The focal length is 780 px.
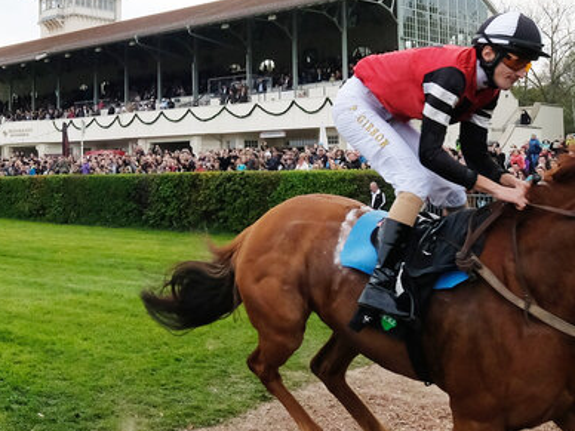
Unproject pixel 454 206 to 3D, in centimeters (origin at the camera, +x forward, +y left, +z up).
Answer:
(449, -95, 5)

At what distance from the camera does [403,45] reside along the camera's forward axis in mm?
35066

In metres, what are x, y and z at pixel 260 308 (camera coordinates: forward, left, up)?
(4.69, 0.17, -0.56)

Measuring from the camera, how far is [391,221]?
155 inches

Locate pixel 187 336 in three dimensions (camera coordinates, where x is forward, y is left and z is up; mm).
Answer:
(8778, 1138, -1379)

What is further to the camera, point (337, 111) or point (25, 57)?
point (25, 57)

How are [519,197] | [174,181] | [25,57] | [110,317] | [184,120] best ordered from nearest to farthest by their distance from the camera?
1. [519,197]
2. [110,317]
3. [174,181]
4. [184,120]
5. [25,57]

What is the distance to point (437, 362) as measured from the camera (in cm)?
379

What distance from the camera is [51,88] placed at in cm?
5571

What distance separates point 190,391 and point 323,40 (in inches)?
1417

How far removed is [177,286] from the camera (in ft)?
17.2

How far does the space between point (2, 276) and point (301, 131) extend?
76.3ft

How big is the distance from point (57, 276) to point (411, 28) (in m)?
26.6

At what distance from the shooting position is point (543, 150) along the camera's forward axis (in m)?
18.3

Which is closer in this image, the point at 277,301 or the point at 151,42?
the point at 277,301

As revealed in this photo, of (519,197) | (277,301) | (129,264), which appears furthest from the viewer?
(129,264)

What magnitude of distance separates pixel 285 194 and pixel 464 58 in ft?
49.0

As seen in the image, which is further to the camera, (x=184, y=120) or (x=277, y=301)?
(x=184, y=120)

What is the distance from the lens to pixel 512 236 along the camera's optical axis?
3716mm

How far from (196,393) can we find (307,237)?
266 cm

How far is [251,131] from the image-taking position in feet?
118

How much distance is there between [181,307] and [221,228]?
48.9 feet

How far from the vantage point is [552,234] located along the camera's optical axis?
361 cm
